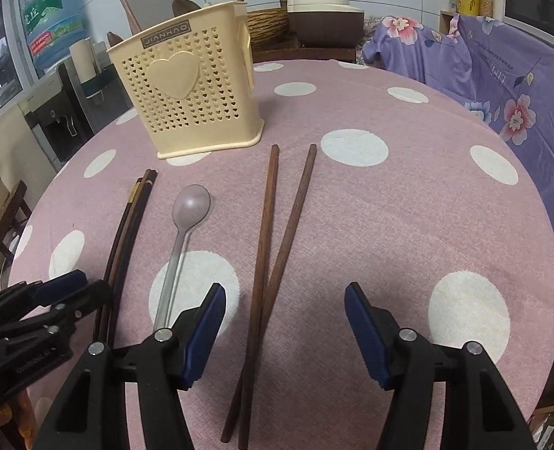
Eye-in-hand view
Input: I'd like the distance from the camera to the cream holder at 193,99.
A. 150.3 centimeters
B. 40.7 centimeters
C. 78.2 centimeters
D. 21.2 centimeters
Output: D.
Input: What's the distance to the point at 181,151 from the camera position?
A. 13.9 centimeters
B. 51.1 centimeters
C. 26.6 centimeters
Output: C.
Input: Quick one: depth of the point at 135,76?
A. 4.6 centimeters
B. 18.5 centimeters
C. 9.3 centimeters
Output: B.
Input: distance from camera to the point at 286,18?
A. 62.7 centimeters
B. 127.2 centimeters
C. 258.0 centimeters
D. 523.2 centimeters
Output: A.
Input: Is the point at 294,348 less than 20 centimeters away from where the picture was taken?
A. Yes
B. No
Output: A.
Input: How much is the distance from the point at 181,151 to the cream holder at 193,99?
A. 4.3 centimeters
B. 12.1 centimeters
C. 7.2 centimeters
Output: C.
